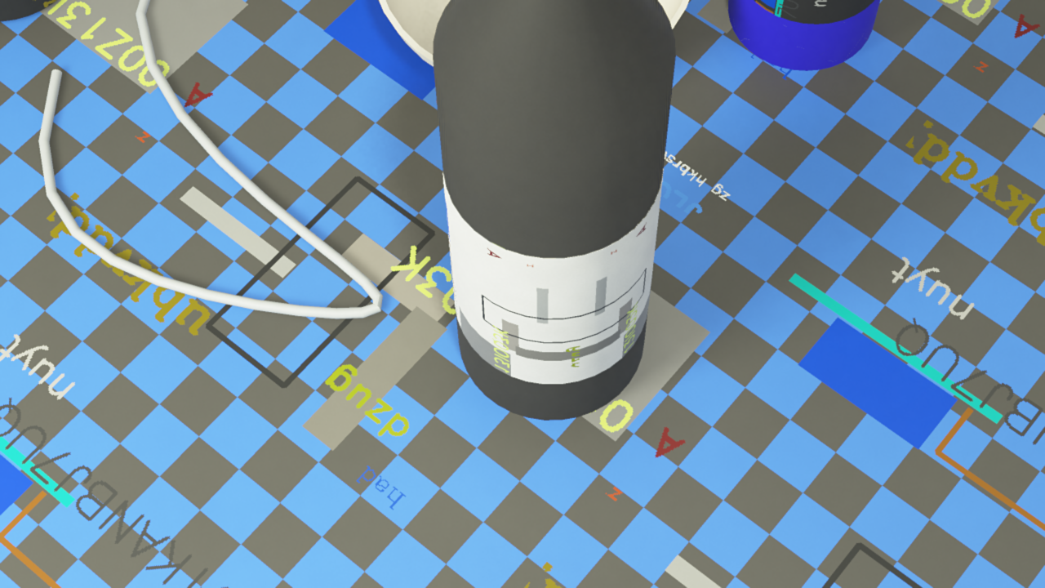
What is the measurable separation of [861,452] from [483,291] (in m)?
0.203

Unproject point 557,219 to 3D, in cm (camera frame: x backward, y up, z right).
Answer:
(-69.2, 2.8, 1.3)

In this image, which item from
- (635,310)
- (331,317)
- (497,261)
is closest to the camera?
(497,261)

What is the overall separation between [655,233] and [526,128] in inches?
5.27

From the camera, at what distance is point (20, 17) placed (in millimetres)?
958

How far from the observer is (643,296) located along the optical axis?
2.620 ft

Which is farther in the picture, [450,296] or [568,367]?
[450,296]

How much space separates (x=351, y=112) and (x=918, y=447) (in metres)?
0.325

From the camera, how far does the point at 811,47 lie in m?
0.927

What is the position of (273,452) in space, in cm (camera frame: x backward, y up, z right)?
(-85.0, -7.3, -11.4)

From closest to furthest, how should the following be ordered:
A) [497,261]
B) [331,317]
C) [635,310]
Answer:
1. [497,261]
2. [635,310]
3. [331,317]

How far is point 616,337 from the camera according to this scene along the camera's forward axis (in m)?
0.802

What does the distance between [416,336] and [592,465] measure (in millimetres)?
105

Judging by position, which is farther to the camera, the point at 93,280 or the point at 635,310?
the point at 93,280

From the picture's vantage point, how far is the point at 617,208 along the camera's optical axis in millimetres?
699

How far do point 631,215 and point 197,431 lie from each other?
0.843ft

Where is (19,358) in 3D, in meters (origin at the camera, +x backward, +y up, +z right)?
(-0.874, -0.031, -0.237)

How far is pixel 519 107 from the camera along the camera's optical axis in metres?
0.643

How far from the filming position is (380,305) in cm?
88.1

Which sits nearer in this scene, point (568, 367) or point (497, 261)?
point (497, 261)

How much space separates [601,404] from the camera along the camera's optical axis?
0.856 m

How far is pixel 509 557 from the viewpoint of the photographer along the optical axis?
2.709ft

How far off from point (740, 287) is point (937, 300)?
93mm
